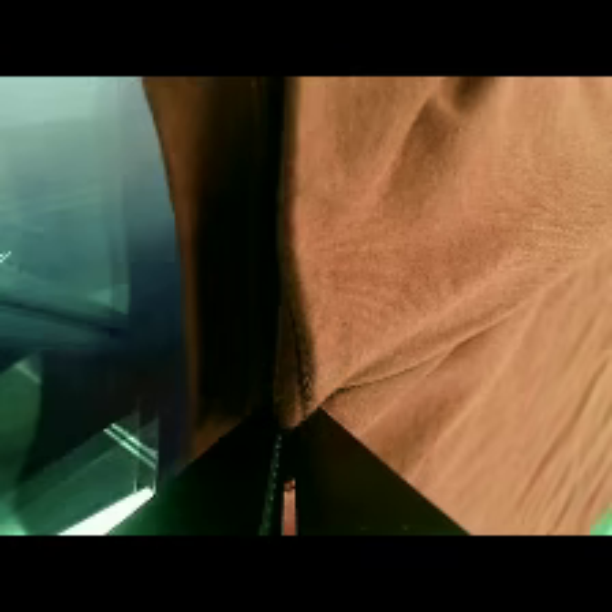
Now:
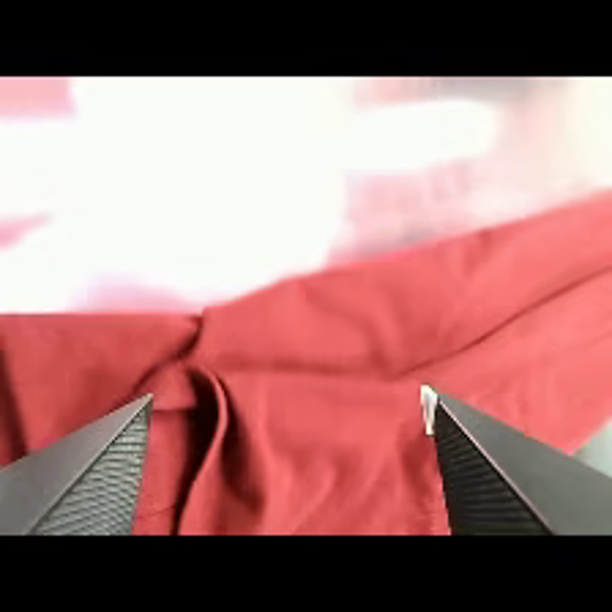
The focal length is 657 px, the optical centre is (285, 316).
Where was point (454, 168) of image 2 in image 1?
out of view
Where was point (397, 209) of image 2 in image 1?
out of view
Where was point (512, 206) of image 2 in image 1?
out of view
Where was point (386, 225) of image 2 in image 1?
out of view
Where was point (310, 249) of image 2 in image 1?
out of view
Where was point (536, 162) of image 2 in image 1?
out of view
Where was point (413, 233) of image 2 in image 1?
out of view
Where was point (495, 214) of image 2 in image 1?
out of view
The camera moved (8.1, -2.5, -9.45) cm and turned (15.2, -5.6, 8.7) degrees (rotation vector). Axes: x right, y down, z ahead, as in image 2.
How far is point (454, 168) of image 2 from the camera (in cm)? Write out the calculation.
Same point in image 1: out of view, so can't triangulate
Depth by eye ≈ 41.0 cm
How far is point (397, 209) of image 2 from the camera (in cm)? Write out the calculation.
Same point in image 1: out of view, so can't triangulate
Depth by eye ≈ 37.5 cm
